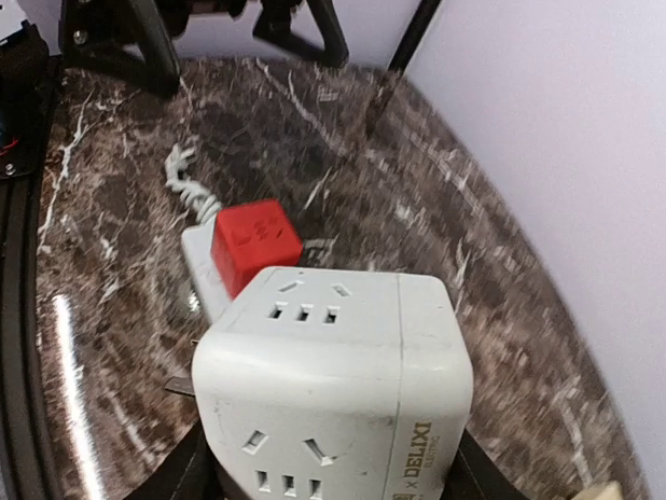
[request] how far is it the surface at (x=550, y=328) to the surface at (x=529, y=462)
Give it in centimetres. Just the number.
[reply] 21.3
[request] how far is it the surface at (x=539, y=134) to the surface at (x=431, y=400)
Give it in centimetres. Just the number.
[reply] 65.3
[request] how far is it the surface at (x=108, y=110) to the surface at (x=181, y=134)
Give it in centimetres. Just the number.
[reply] 12.6
[request] The surface at (x=550, y=328) and the surface at (x=539, y=134): how much farther off is the second one? Give it in centimetres. Just the number.
[reply] 7.8
[request] Tell me whether the surface at (x=108, y=110) is closer to the camera than the surface at (x=431, y=400).
[reply] no
[request] In this photo, does the surface at (x=181, y=134) lie less than 30 cm from the point the shot was taken from?
[reply] no
